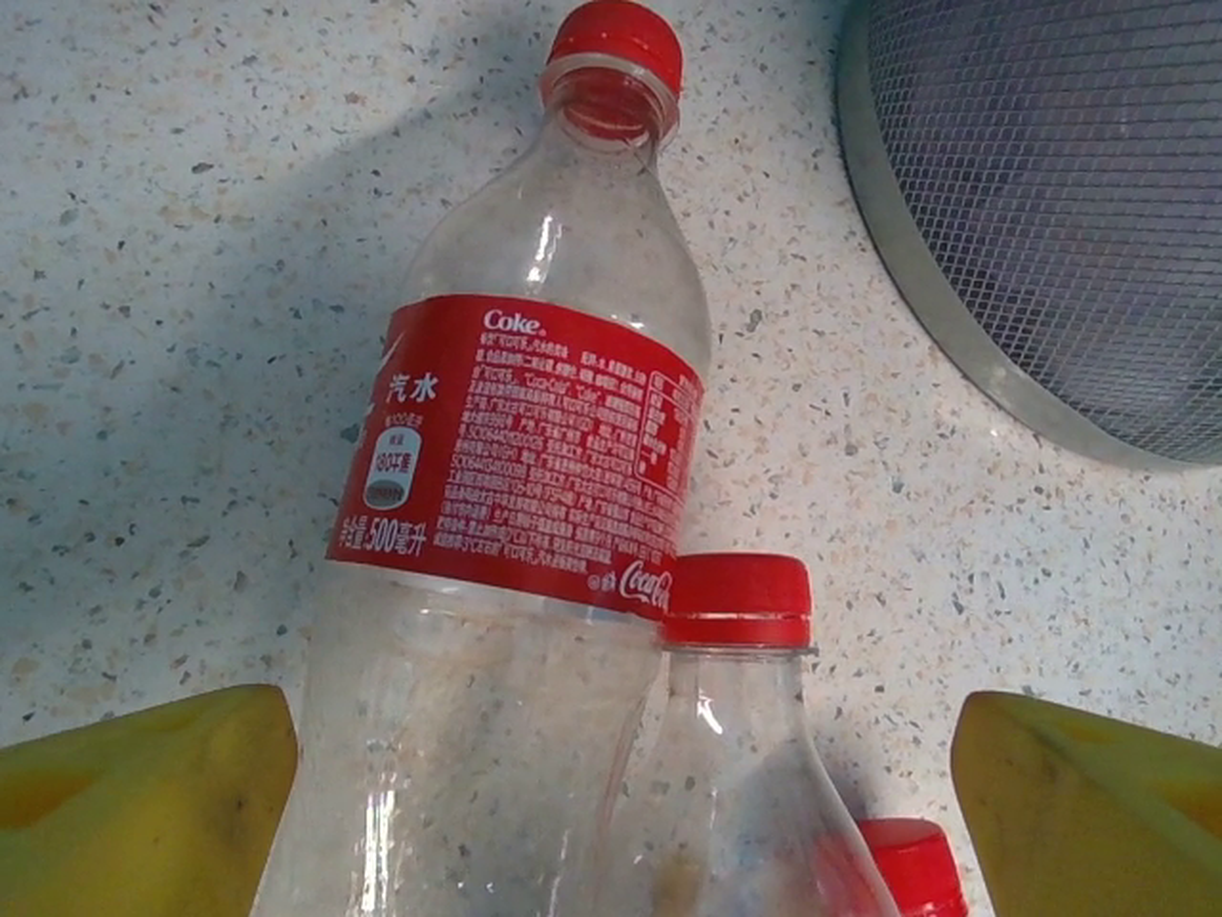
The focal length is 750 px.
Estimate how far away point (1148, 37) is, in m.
0.14
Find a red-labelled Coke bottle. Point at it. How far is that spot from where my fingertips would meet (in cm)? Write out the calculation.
Where the fingertips would meet: pixel (621, 730), depth ≈ 9.3 cm
Red-labelled Coke bottle: pixel (535, 440), depth ≈ 11.3 cm
Ahead = object depth - fingertip depth = 11.3 - 9.3 = 2.0 cm
Right of the fingertips ≈ -1.3 cm
Down from the fingertips ≈ -3.7 cm
Distance = √(ahead² + right² + down²) = √(2.0² + (-1.3)² + (-3.7)²) = 4.4 cm
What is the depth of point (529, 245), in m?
0.12
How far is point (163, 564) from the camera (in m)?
0.15
